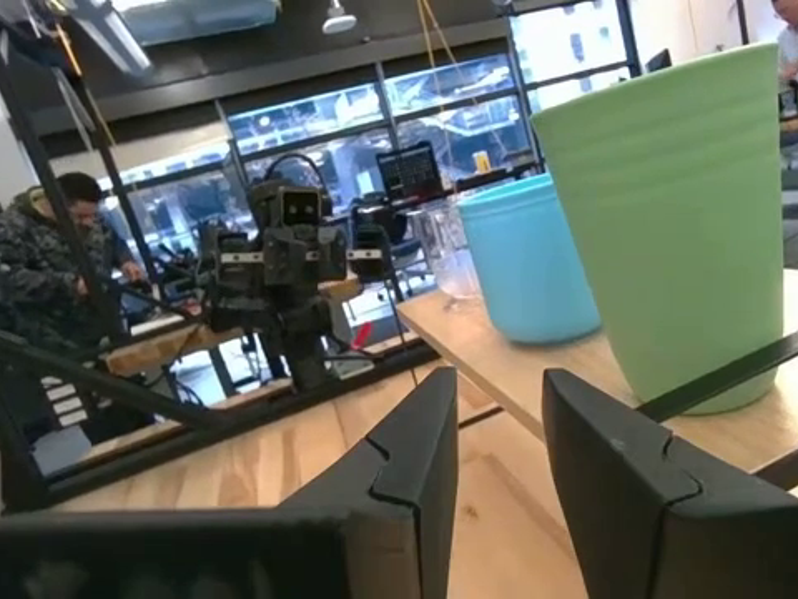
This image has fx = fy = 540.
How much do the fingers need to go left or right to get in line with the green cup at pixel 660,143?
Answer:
About 0.051 meters to the right.
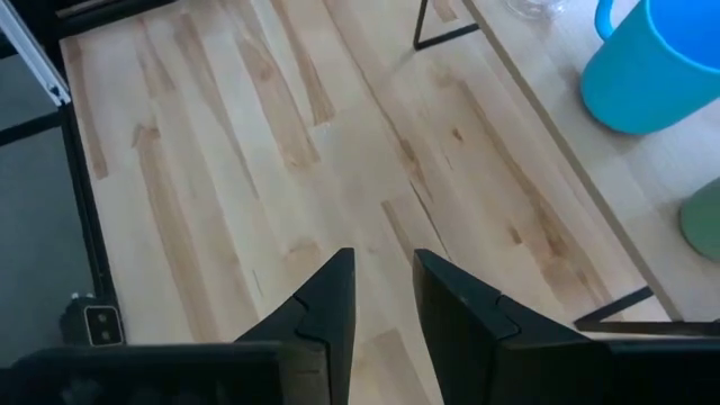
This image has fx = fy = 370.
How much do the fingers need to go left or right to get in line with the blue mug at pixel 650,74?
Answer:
About 0.184 meters to the right.
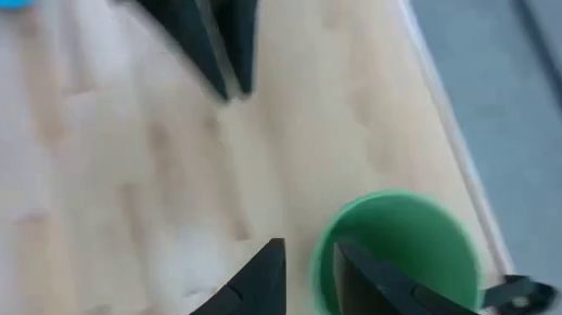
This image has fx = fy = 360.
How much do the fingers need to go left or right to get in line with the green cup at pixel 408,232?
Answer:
About 0.065 meters to the right.
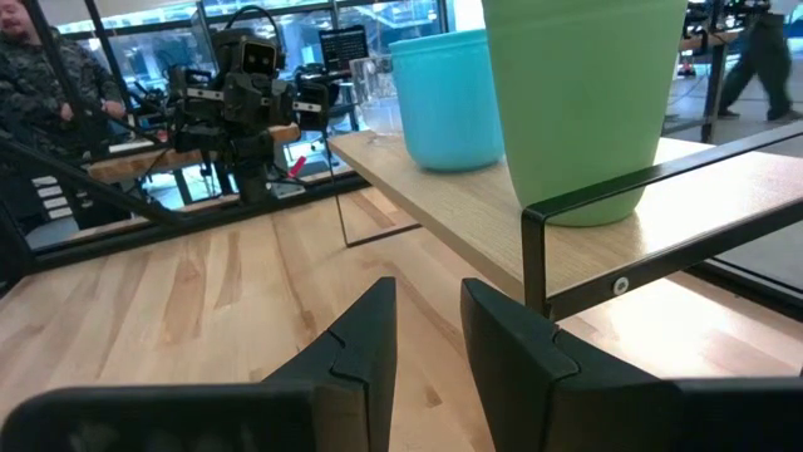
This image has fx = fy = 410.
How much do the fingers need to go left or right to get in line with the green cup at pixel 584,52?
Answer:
About 0.058 meters to the right.
